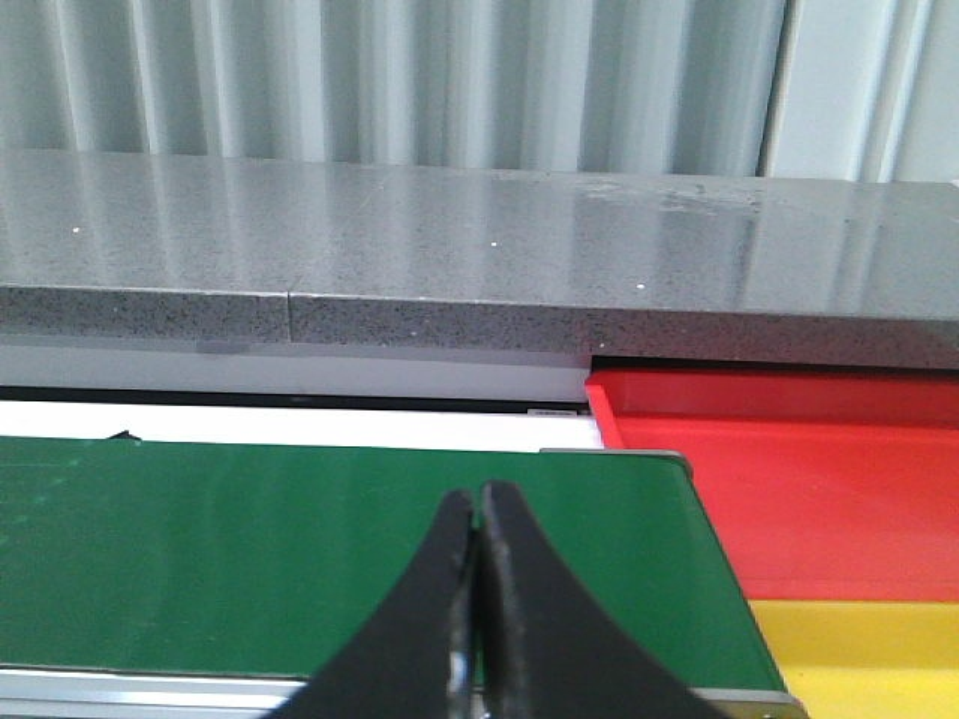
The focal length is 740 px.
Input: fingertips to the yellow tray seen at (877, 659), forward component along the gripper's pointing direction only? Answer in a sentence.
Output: In the gripper's forward direction, the gap from the tips to the yellow tray seen at (877, 659) measures 6.7 inches.
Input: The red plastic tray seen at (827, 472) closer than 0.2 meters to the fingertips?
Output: No.
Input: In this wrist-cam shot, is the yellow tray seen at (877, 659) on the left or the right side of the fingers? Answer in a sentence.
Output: In the photo, the yellow tray seen at (877, 659) is found to the right of the gripper.
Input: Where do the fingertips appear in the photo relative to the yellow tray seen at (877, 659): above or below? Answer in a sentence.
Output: The fingertips appear above the yellow tray seen at (877, 659) in the photo.
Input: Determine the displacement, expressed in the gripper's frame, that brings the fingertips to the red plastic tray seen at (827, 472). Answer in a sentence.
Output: In the tool frame, the offset from the fingertips to the red plastic tray seen at (827, 472) is 9.1 inches to the right, 7.3 inches down and 13.3 inches forward.
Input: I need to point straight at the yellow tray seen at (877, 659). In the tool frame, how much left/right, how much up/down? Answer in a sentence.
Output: The in-plane displacement from the gripper axis to the yellow tray seen at (877, 659) amounts to 7.1 inches to the right and 7.3 inches down.
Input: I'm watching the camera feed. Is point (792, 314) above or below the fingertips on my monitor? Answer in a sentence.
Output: In the picture, point (792, 314) is above the fingertips.
